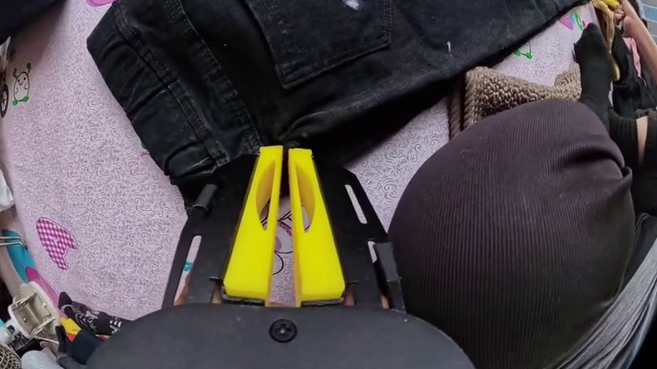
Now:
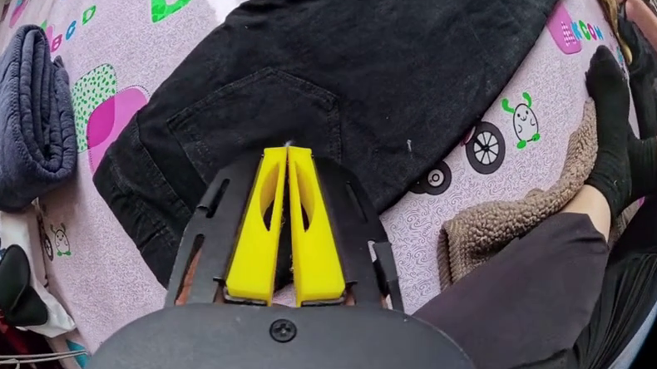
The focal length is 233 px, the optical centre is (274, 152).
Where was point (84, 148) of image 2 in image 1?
out of view
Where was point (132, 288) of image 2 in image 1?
[93, 122]
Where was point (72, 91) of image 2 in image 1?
out of view
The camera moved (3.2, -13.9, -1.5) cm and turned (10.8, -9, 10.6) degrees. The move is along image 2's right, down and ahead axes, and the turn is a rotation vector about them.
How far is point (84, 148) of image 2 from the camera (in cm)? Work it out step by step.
Match in image 1: out of view, so can't triangulate
Depth by eye ≈ 27.5 cm
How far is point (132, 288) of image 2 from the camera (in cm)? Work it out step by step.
Match in image 1: (93, 122)
Lens distortion: too large to triangulate
Depth by eye ≈ 24.4 cm
